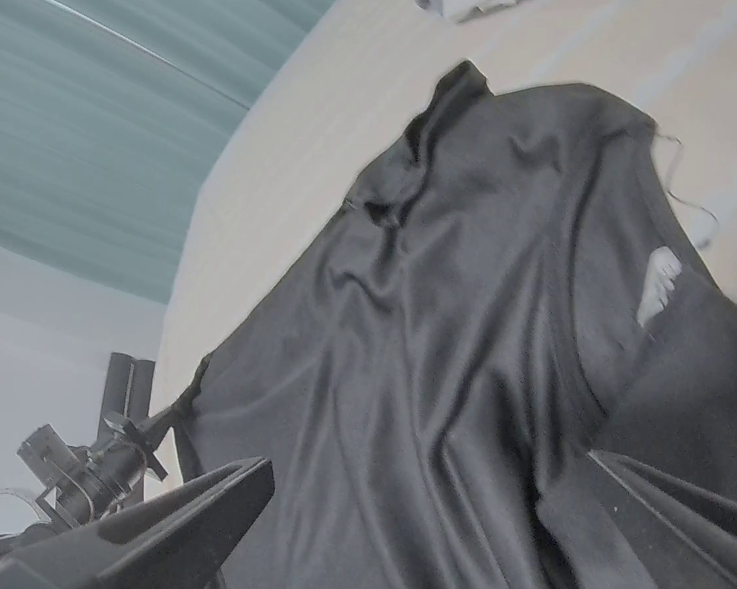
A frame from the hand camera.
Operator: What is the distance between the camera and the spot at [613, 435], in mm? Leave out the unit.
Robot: 108
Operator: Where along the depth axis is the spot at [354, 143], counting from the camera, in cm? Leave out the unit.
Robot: 35.9
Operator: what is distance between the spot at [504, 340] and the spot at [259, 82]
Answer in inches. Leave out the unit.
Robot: 62.9
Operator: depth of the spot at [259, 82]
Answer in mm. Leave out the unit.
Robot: 1324
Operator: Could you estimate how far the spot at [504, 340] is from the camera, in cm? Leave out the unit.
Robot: 15.8
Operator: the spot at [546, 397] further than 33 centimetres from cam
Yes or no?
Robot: no
